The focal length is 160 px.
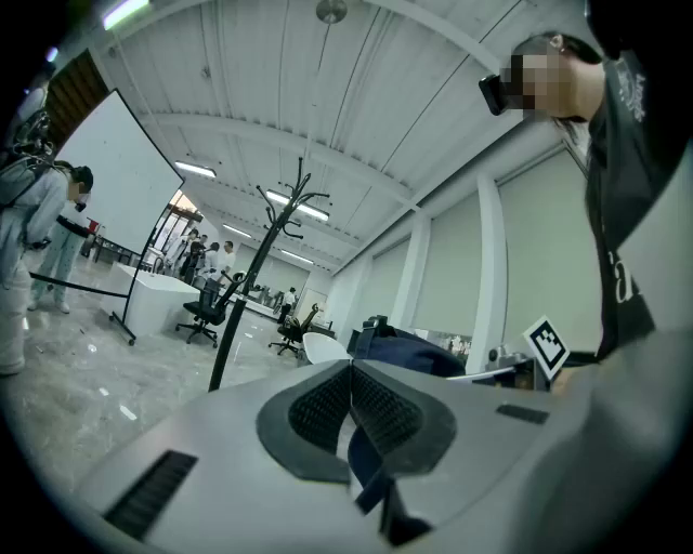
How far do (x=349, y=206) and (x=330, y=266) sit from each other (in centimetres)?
230.7

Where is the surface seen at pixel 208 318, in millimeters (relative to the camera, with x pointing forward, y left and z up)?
(1849, 1978, -598)

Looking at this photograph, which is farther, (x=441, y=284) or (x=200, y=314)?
(x=200, y=314)

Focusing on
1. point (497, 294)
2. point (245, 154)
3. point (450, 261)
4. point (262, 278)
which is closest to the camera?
point (497, 294)

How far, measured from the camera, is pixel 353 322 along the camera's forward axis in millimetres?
3428

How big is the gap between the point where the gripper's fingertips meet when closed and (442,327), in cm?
143.9

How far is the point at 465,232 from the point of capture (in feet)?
4.492

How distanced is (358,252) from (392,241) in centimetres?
110.0

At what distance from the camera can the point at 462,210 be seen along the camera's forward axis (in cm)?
148.0

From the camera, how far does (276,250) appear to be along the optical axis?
4.963 meters

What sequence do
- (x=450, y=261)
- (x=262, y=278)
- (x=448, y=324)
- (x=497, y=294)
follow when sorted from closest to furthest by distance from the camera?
(x=497, y=294) → (x=448, y=324) → (x=450, y=261) → (x=262, y=278)

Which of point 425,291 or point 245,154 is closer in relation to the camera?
point 425,291

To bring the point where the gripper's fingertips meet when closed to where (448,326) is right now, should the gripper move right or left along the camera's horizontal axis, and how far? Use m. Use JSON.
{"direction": "right", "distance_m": 0.810}

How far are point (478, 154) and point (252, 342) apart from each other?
14.792 ft

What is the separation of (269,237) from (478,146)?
189.6cm

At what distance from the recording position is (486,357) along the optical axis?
69.9 centimetres

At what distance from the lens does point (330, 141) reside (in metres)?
1.733

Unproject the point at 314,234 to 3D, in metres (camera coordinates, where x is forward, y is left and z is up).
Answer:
(4.358, 0.945, 1.158)

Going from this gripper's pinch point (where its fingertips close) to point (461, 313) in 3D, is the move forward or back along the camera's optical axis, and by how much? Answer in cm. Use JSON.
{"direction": "forward", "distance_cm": 101.0}

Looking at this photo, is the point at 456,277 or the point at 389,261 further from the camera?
the point at 389,261

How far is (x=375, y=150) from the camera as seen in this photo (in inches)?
67.22

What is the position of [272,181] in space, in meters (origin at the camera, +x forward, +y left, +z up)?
(2.748, 1.489, 1.853)

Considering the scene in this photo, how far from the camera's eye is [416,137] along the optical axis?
4.501ft

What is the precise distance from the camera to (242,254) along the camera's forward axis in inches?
202.49

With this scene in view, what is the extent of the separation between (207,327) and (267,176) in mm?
3047

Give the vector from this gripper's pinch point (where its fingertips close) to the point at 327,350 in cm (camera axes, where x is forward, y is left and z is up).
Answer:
(217.9, 32.5, -104.2)

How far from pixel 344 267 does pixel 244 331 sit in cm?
311.2
